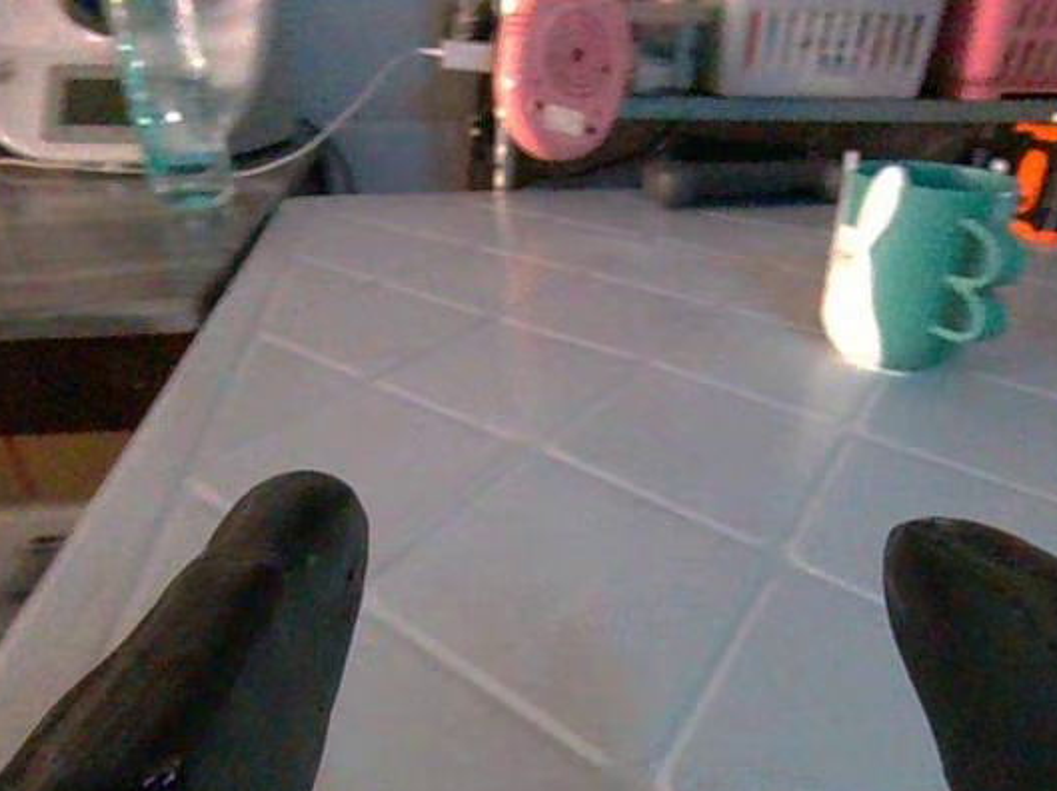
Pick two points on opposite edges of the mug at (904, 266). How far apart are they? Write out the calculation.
Real size ≈ 8.6 cm
Opposite edges: (828, 257), (1014, 279)
Size in pixels = √((1014 − 828)² + (279 − 257)²) = 187 px
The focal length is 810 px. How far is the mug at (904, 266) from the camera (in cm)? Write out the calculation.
Distance = focal length × real size ÷ size in pixels = 810 × 8.6 ÷ 187 = 37.3 cm
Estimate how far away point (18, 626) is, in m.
0.23
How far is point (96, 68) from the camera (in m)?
0.77
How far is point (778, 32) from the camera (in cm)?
73.6
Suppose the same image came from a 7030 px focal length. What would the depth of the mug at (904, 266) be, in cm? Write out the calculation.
Distance = focal length × real size ÷ size in pixels = 7030 × 8.6 ÷ 187 = 323.3 cm
